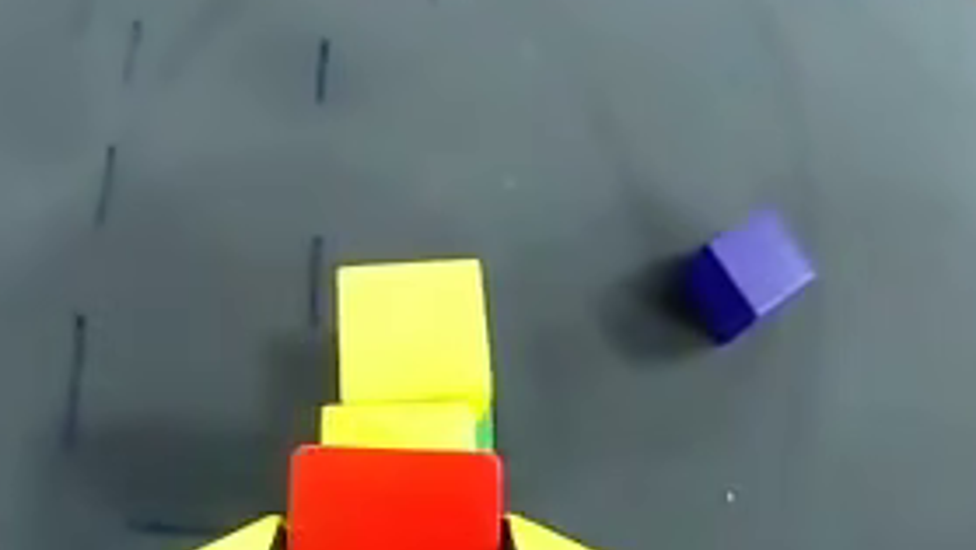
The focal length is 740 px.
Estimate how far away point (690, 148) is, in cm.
27.5
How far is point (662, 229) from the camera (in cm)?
26.1
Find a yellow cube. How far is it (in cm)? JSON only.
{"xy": [414, 317], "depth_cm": 15.3}
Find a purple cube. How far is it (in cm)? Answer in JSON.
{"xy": [750, 267], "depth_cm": 22.1}
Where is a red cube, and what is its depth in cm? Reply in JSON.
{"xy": [393, 530], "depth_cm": 9.9}
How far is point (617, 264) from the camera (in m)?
0.255
